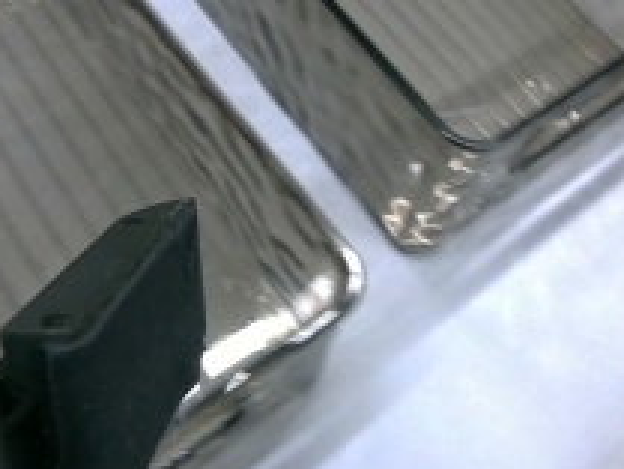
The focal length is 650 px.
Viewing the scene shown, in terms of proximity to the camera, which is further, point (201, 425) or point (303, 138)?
point (303, 138)

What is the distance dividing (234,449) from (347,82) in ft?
0.382

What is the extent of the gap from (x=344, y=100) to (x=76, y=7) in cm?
12.6

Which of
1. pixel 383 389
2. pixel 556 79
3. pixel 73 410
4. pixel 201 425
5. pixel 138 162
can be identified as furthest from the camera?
pixel 556 79

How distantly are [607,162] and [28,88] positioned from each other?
0.750ft

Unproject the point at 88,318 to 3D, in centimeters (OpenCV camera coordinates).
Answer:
(-2.3, 0.9, 7.1)

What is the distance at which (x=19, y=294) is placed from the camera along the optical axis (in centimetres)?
21.9

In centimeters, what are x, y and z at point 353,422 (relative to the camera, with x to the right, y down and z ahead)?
(1.4, 5.9, 20.9)

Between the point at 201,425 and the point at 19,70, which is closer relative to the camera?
the point at 201,425

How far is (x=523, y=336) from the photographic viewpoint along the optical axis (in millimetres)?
224

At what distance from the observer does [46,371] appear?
6.7cm

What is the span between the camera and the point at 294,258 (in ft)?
0.593

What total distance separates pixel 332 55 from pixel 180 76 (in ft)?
0.151

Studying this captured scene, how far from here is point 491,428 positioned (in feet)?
0.690

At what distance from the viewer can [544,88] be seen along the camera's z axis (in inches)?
10.49

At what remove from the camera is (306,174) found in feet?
0.799

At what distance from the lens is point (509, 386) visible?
216 mm

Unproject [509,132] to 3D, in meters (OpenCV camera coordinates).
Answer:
(0.052, -0.027, 0.166)

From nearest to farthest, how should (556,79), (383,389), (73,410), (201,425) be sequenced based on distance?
1. (73,410)
2. (201,425)
3. (383,389)
4. (556,79)

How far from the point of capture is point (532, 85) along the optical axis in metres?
0.267

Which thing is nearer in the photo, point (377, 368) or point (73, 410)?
point (73, 410)

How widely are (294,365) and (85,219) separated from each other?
0.361 feet

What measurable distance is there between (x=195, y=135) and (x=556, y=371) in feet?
0.472
